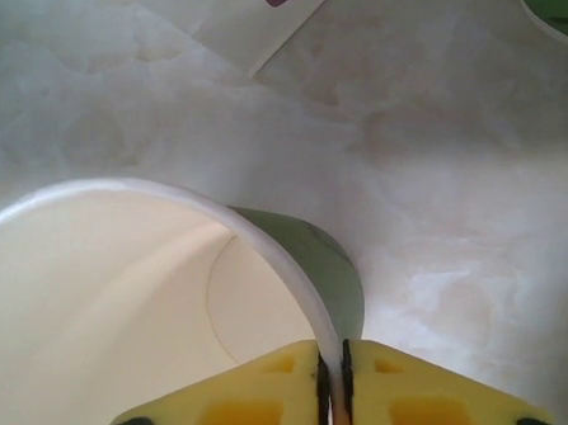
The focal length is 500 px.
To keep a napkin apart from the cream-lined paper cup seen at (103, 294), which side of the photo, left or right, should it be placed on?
right
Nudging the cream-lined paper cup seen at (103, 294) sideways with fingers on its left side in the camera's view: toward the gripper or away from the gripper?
toward the gripper
